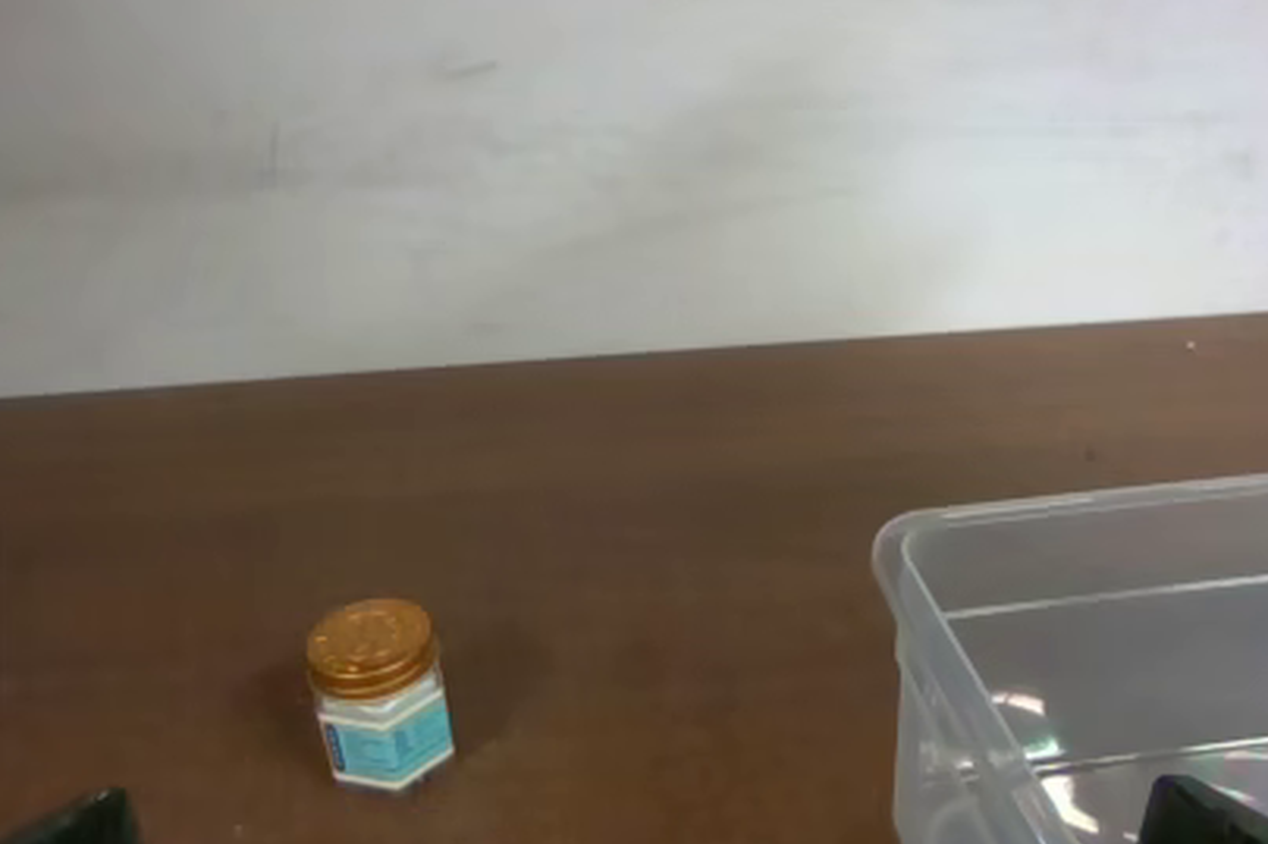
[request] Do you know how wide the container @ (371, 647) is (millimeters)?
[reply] around 36 mm
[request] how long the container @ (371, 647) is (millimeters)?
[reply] around 60 mm
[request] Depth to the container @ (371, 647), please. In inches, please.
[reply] around 12.1 in
